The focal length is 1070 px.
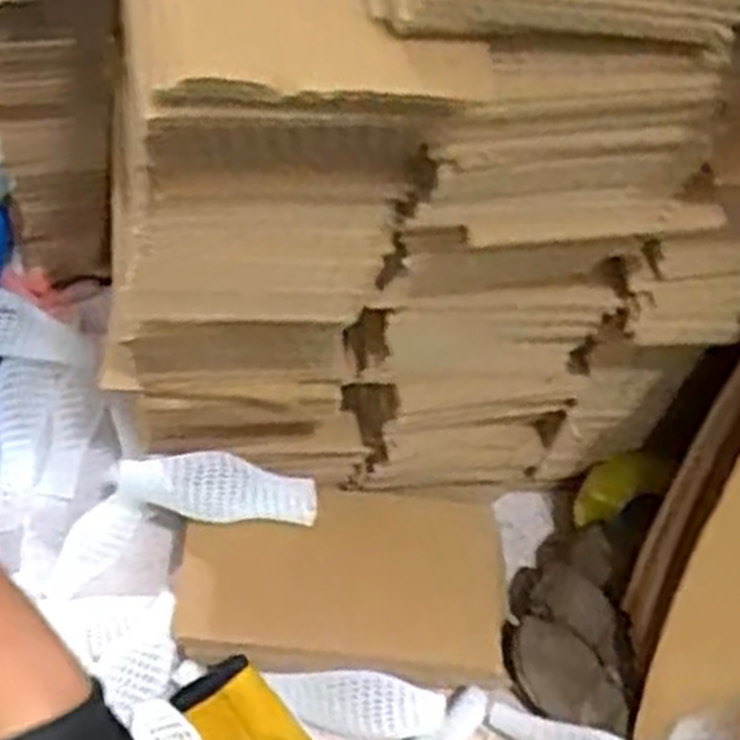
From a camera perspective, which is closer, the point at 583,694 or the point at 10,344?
the point at 583,694

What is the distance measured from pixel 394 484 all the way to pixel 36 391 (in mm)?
193

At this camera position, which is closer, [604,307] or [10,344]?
[604,307]

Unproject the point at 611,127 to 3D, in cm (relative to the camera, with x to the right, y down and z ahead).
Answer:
(6.5, -6.6, 31.8)

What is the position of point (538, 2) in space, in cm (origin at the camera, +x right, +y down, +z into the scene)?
(3.8, -8.7, 27.5)

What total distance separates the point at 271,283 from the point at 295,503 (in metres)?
0.151

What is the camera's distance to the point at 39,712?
9.73 inches

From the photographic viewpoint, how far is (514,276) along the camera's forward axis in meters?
0.405

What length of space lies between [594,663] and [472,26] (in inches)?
12.38

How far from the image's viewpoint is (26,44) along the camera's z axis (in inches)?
18.44

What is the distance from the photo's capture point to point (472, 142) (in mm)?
309

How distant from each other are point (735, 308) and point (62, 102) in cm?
30.8

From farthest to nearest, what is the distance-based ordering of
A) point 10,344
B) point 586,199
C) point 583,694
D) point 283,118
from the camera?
point 10,344 > point 583,694 > point 586,199 > point 283,118

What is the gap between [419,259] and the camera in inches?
15.11

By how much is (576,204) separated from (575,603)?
0.218m

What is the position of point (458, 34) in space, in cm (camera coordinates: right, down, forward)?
(2.0, -8.2, 28.2)

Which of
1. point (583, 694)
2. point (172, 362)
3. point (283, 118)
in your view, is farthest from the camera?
point (583, 694)

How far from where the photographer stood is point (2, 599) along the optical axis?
26.1 cm

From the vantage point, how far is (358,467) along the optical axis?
0.516 meters

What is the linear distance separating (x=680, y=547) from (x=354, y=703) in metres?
0.152

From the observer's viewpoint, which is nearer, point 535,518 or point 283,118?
point 283,118

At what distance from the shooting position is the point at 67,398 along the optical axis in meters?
0.551

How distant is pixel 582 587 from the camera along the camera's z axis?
19.72 inches
